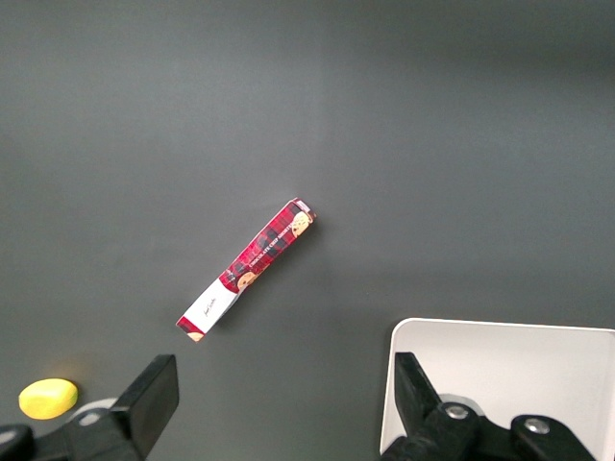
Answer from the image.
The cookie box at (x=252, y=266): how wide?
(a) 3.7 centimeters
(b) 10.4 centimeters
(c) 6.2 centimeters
a
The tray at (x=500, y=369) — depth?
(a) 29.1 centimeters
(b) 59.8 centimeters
b
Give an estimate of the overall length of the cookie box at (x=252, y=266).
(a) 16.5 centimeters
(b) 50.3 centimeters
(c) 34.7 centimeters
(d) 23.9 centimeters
d
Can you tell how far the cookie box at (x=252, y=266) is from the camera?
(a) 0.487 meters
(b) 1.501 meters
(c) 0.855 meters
a
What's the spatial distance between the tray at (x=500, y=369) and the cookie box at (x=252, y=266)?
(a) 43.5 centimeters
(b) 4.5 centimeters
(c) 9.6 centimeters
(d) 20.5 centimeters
a
